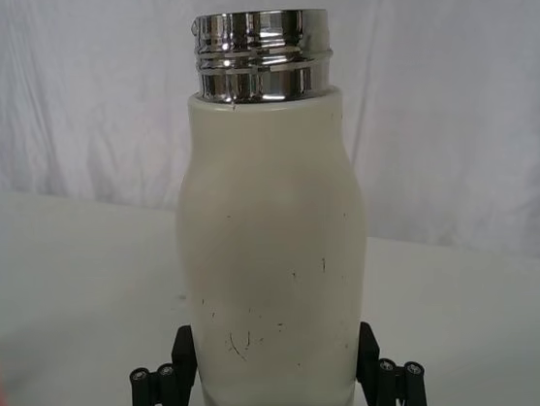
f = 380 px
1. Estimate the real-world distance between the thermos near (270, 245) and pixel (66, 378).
24.9 cm
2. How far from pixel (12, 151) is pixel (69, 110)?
18.3 cm
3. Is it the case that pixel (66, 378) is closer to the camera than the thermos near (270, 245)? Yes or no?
No
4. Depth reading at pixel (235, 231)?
11.4 cm
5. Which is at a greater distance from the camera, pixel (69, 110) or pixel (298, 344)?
Pixel (69, 110)
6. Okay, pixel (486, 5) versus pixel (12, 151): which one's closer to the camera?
Pixel (486, 5)
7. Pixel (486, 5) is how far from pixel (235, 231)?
39.8 cm
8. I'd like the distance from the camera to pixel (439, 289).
35.3 cm
